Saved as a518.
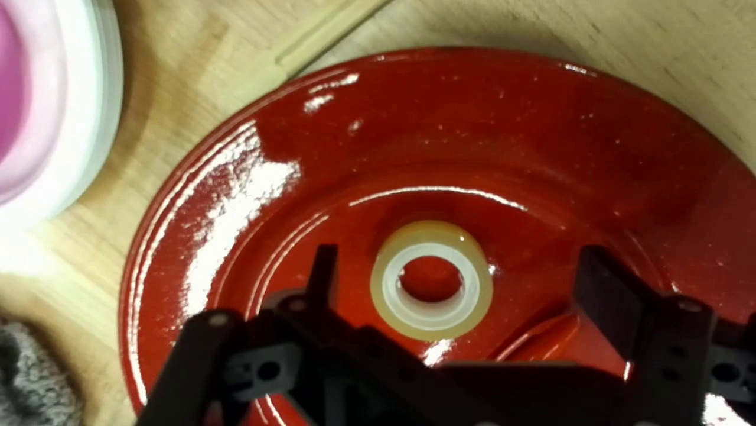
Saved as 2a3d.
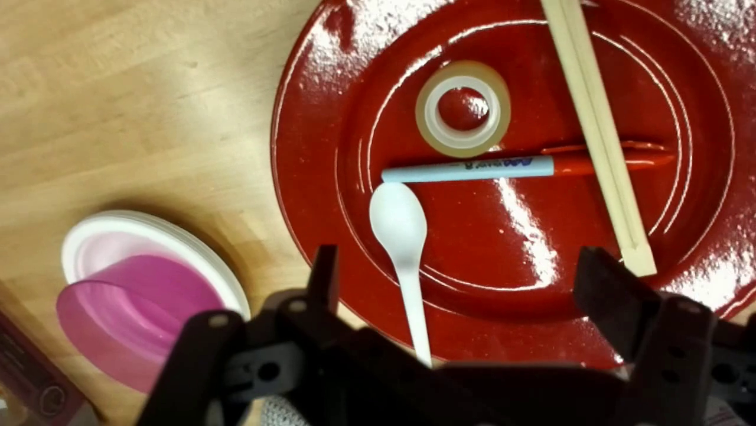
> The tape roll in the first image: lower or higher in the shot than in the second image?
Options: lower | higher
lower
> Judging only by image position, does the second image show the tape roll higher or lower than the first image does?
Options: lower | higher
higher
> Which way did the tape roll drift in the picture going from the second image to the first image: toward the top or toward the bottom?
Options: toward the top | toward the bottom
toward the bottom
